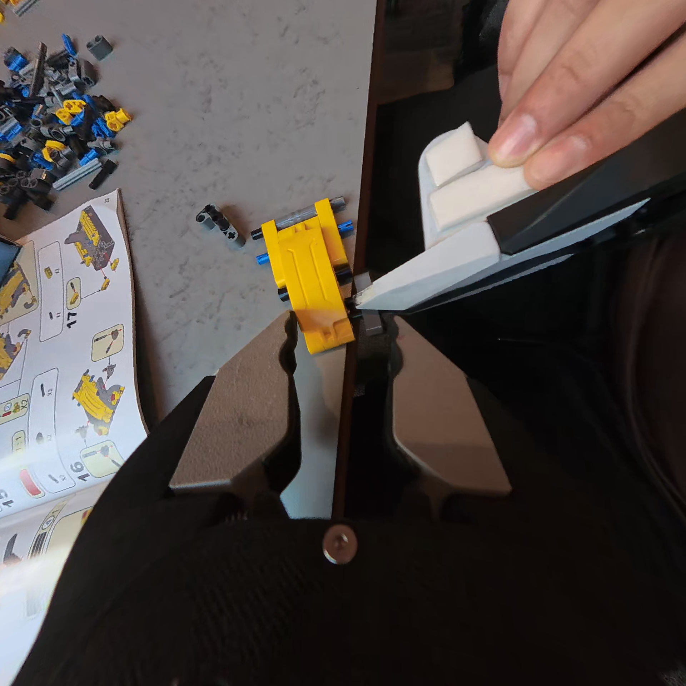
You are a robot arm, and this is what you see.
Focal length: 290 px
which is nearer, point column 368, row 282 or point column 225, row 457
Point column 225, row 457, it seems.

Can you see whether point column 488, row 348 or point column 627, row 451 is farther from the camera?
Point column 488, row 348 is the farther one.

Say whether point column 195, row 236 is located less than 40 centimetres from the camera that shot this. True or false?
True.

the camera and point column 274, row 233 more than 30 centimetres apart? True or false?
False.

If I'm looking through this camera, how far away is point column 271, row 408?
Estimated at 8.1 centimetres.

